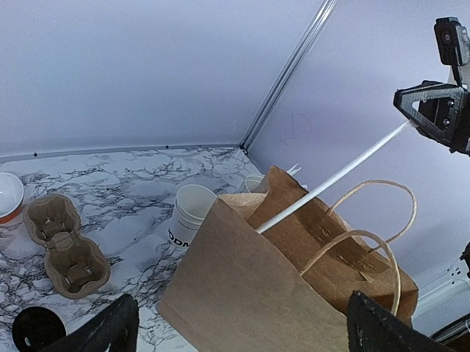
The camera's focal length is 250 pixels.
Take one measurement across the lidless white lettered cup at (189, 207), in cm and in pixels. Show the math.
Physical size ~ 13.6 cm
Edges: (170, 241), (202, 185)
Size in pixels = sqrt((202 - 170)**2 + (241 - 185)**2) = 64 px
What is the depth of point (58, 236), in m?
0.344
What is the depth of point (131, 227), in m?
0.488
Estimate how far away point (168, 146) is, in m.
0.786
